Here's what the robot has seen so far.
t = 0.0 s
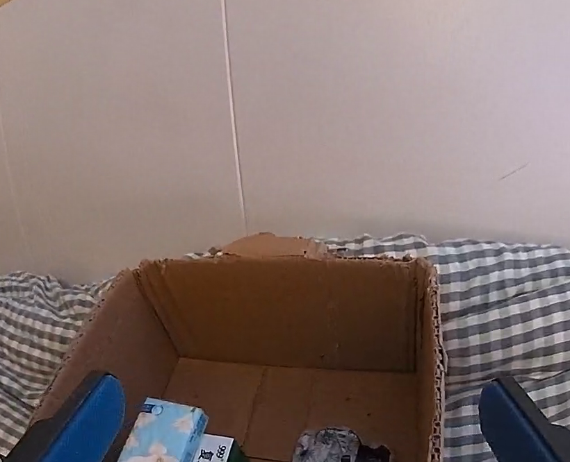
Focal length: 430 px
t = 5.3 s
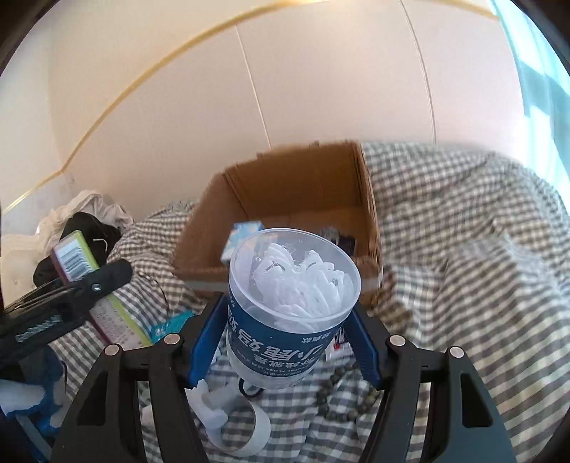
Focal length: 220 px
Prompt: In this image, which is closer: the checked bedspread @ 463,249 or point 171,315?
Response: the checked bedspread @ 463,249

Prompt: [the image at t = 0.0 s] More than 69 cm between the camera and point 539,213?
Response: no

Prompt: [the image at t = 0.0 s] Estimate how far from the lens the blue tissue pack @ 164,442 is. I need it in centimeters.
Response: 27.4 cm

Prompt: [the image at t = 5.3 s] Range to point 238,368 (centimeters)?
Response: 10.8 cm

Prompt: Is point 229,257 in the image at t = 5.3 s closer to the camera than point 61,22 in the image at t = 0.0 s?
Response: yes

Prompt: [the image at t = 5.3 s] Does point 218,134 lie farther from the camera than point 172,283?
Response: yes

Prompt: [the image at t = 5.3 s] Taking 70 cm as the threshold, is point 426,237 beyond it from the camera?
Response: no

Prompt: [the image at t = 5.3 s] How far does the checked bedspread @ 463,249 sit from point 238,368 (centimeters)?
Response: 34.2 cm

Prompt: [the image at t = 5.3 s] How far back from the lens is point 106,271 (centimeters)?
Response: 10.9 cm

